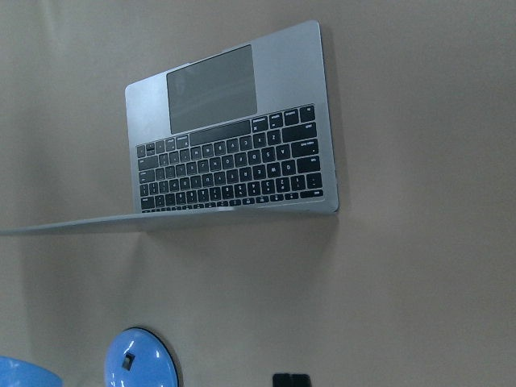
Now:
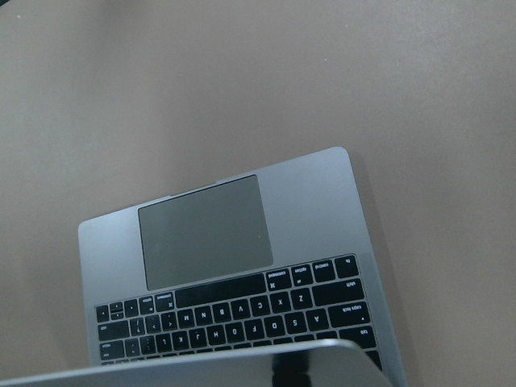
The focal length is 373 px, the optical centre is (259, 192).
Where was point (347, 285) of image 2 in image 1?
[306, 127]
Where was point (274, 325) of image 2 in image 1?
[254, 156]
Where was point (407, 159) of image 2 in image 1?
[363, 29]
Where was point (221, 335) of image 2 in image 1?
[218, 164]
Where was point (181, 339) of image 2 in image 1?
[192, 167]
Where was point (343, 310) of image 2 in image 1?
[301, 144]
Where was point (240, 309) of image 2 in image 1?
[232, 145]
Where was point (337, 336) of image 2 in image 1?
[295, 163]
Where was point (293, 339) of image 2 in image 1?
[266, 166]
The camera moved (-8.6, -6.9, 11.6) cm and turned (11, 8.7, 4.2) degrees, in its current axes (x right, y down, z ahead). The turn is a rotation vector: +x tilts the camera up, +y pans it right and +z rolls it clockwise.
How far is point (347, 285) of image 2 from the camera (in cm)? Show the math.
Same point in image 1: (306, 127)
Lens distortion: small
With the camera's turn undone = (306, 127) rotated by (-11, -8.7, -4.2) degrees = (247, 198)
Parallax in x = 247 - 347 = -100 px
Pixels from centre = 247 - 259 = -12 px
Depth = (focal length * move right - pixels from centre * move ahead) / parallax = (373 * (-8.6) - (-12) * 11.6) / (-100) = (-3207.8 - (-139.2)) / (-100) = -3068.6 / (-100) = 30.7 cm
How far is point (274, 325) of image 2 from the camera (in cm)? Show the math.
Same point in image 1: (254, 156)
Lens distortion: small
With the camera's turn undone = (254, 156) rotated by (-11, -8.7, -4.2) degrees = (197, 230)
Parallax in y = 230 - 325 = -95 px
Pixels from centre = 230 - 192 = 38 px
Depth = (focal length * move down - pixels from centre * move ahead) / parallax = (373 * (-6.9) - 38 * 11.6) / (-95) = (-2573.7 - 440.8) / (-95) = -3014.5 / (-95) = 31.7 cm
